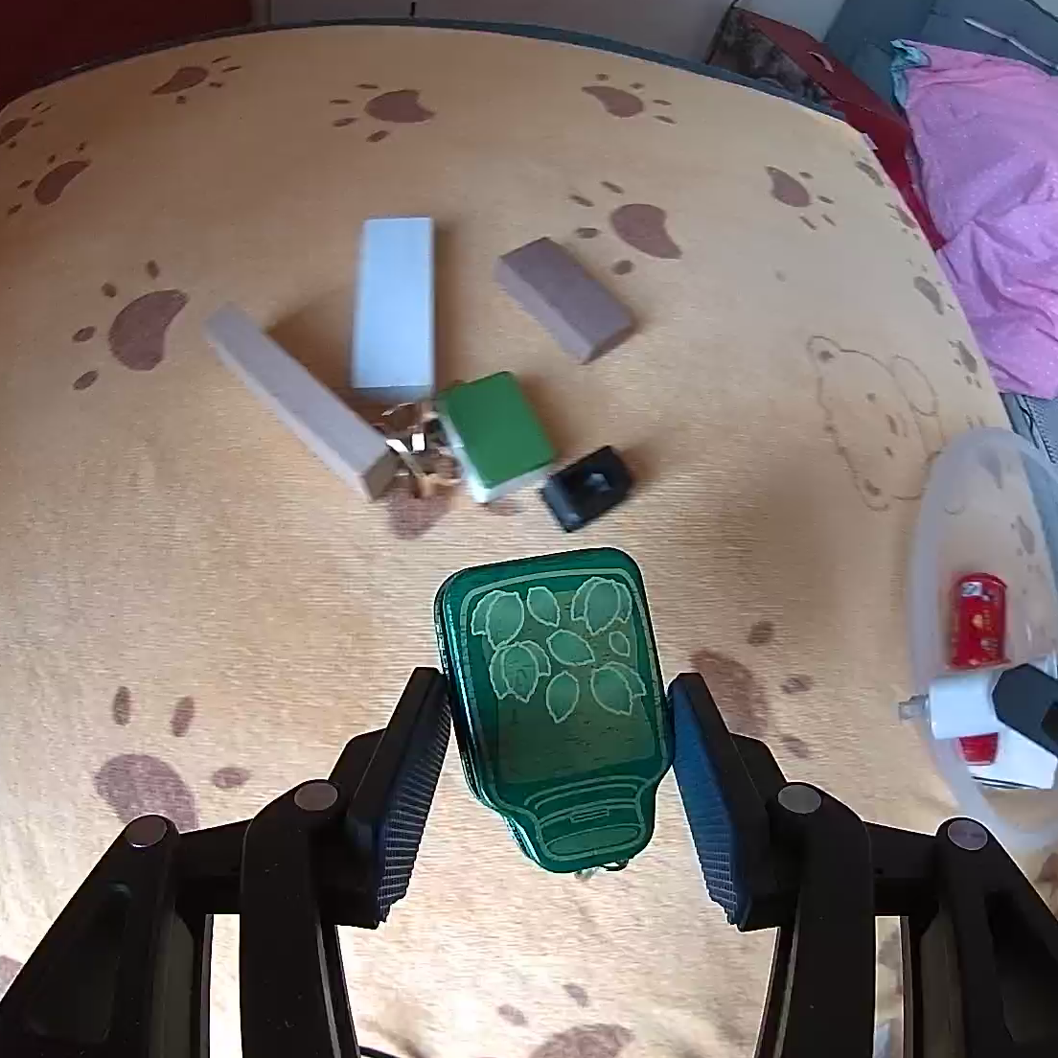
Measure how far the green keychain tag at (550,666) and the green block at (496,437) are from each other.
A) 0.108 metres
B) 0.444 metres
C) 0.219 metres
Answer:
A
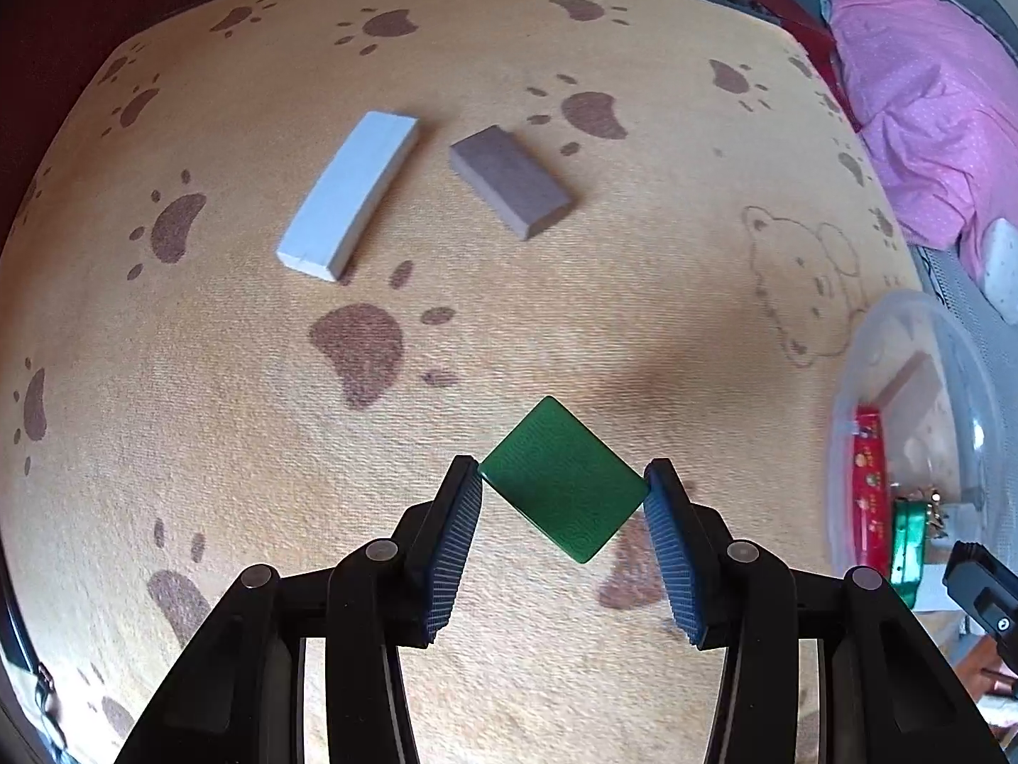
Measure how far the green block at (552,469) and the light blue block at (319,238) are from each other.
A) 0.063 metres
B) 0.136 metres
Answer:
B
